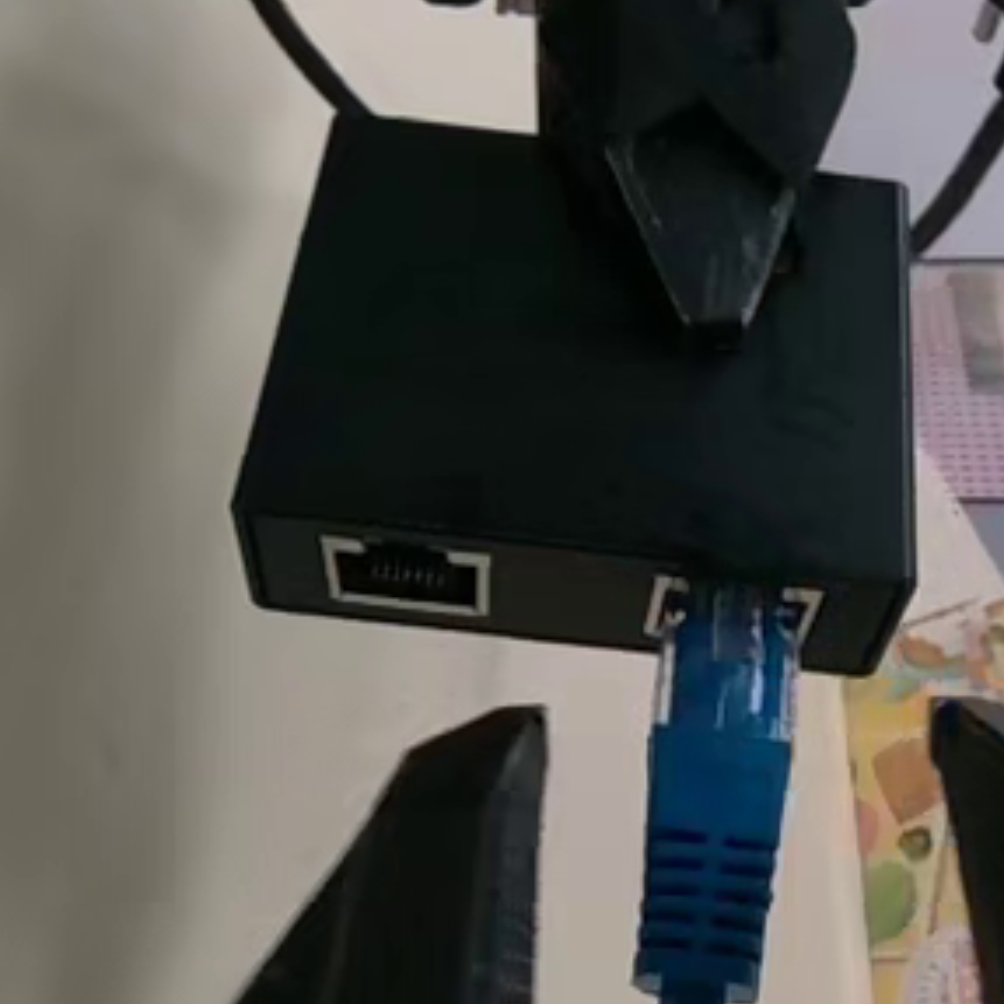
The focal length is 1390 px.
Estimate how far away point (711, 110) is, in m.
0.122
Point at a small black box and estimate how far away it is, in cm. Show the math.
Pixel: (495, 449)
Edge pixels: (273, 357), (909, 430)
Apparent size = sqrt((909 - 273)^2 + (430 - 357)^2) = 640 px
Actual size: about 5.7 cm
Depth = focal length * actual size / apparent size = 1390 * 5.7 / 640 = 12.4 cm
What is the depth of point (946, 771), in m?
0.097
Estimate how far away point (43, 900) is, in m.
0.175
